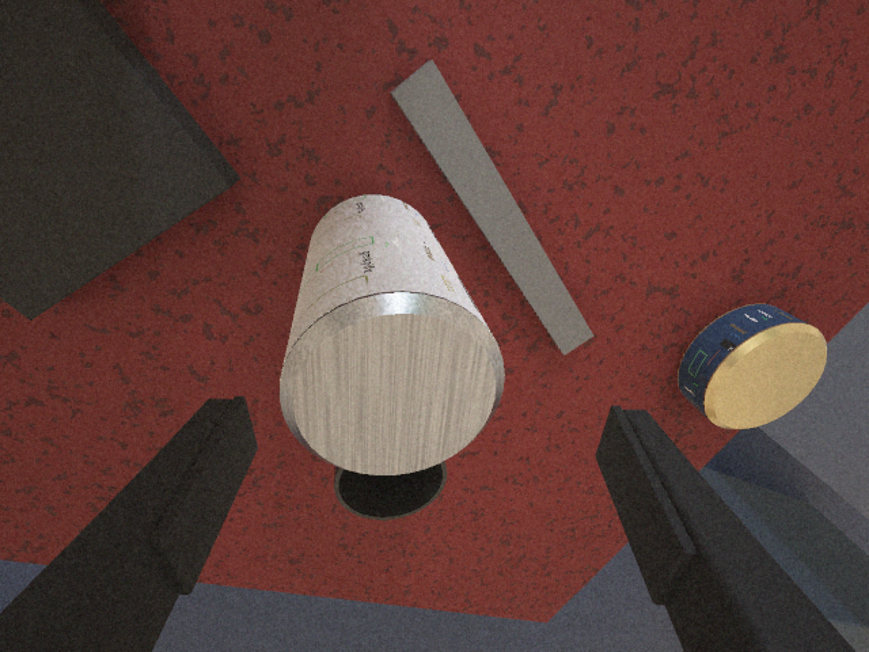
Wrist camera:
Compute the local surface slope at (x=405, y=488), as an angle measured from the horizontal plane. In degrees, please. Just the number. 89
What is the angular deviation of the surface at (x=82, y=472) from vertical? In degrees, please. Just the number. 90
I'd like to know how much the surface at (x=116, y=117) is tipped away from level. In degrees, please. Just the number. 0
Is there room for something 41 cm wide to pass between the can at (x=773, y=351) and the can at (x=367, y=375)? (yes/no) No
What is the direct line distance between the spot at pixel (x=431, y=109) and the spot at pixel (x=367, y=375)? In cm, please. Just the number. 13
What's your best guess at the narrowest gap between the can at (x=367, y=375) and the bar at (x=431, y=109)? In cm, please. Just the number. 2
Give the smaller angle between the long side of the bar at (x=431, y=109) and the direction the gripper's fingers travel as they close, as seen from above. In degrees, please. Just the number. 53
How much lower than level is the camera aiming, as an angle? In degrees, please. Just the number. 59
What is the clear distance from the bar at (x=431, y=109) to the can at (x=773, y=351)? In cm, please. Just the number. 8
